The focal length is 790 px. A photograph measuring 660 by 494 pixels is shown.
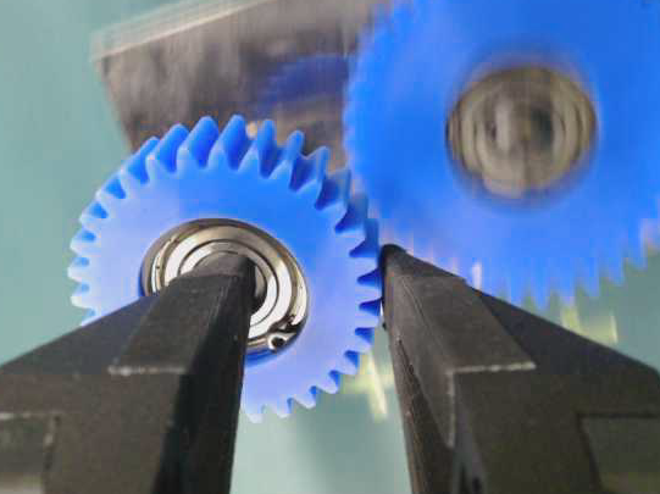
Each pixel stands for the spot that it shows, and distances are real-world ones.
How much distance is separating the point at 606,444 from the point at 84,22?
0.219 m

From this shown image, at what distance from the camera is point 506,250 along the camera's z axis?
0.631 ft

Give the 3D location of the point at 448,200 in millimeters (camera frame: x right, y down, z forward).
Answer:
(28, -11, 191)

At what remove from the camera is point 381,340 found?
272 millimetres

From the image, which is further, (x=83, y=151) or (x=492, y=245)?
(x=83, y=151)

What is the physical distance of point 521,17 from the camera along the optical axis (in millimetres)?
177

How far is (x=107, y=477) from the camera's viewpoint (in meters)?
0.076

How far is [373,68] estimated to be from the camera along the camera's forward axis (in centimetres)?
18.5

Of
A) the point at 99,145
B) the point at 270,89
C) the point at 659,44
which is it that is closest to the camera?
the point at 659,44

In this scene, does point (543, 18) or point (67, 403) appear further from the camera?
point (543, 18)

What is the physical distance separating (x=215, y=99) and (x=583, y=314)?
0.447 feet

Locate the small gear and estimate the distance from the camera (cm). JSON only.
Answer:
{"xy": [290, 206], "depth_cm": 16.4}

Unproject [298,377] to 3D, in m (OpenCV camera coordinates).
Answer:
(-0.007, 0.029, 0.175)

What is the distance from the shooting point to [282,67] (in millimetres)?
226

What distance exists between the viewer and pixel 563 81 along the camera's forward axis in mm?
181

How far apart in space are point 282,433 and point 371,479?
0.037 meters

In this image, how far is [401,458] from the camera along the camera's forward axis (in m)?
0.285
